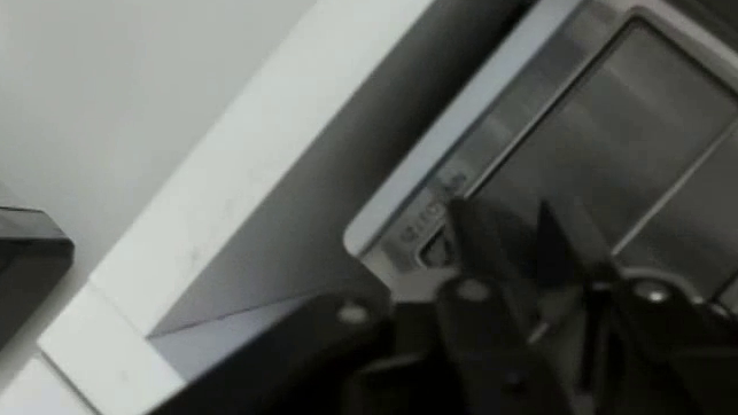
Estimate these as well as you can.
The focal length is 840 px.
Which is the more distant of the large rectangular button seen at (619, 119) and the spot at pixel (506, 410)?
the large rectangular button seen at (619, 119)

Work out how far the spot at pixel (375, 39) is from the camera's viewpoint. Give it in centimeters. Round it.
~17 centimeters

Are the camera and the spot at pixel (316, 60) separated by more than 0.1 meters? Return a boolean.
true

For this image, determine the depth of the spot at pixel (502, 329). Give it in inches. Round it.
~5 inches

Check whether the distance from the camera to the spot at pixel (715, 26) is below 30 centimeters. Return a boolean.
true

